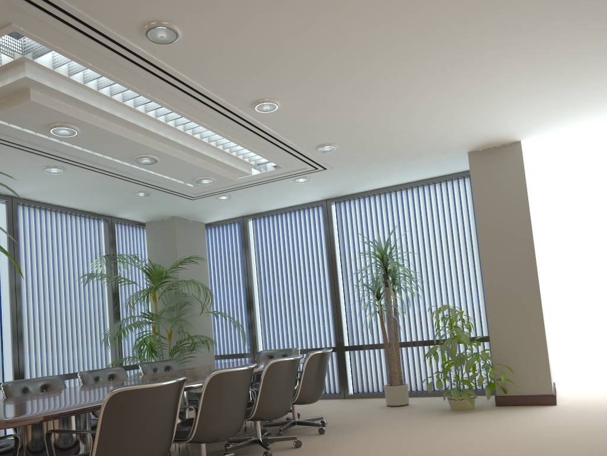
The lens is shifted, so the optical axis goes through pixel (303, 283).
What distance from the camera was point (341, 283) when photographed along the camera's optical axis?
8.06m

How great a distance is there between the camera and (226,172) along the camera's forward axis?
5.88 metres

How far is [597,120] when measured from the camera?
5.65m

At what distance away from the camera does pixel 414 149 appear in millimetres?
6057

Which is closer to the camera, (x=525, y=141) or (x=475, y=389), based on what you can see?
(x=525, y=141)

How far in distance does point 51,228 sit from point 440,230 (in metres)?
5.39

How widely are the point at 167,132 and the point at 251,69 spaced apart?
4.20 feet

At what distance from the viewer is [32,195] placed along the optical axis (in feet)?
21.4

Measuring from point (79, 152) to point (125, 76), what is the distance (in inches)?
67.2

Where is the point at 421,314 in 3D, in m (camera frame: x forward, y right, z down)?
(7.52, 1.69, 0.45)

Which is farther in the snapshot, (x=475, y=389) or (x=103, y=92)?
(x=475, y=389)

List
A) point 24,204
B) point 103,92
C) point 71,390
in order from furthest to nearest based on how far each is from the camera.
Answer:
point 24,204 > point 71,390 > point 103,92

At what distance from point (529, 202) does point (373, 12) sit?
12.3ft

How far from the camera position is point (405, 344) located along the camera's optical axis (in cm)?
747

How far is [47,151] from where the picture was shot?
5.10 meters

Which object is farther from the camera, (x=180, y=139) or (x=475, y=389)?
(x=475, y=389)

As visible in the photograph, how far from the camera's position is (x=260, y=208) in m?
8.25

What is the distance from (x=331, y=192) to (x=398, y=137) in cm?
217

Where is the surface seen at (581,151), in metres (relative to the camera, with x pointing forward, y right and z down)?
(6.74, 3.58, -1.70)

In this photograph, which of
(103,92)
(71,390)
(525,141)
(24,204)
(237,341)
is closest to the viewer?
(103,92)

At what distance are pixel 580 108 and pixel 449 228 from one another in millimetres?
2420

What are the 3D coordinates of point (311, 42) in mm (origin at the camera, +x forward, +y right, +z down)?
(3595, 55, -1657)

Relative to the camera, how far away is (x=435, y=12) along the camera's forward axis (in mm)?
3376
